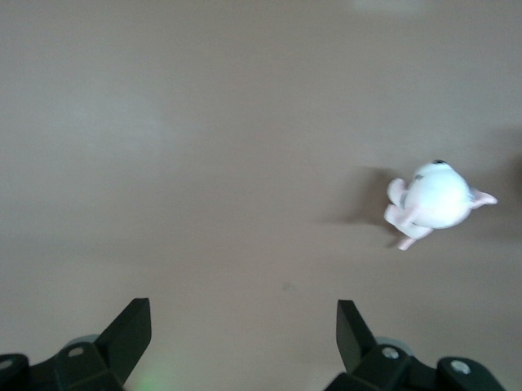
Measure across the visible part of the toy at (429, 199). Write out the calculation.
Real size ≈ 14.8 cm
Endpoints: (387, 220), (465, 182)
Size in pixels = √((465 - 387)² + (220 - 182)²) = 87 px
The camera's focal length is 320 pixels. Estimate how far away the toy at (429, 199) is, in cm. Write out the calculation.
Depth = focal length · real size / size in pixels = 320 · 14.8 / 87 = 54.4 cm
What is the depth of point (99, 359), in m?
0.10
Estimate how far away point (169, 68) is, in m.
0.62
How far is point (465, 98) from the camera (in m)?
0.65
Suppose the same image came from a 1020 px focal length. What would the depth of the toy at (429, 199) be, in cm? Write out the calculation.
Depth = focal length · real size / size in pixels = 1020 · 14.8 / 87 = 173.5 cm
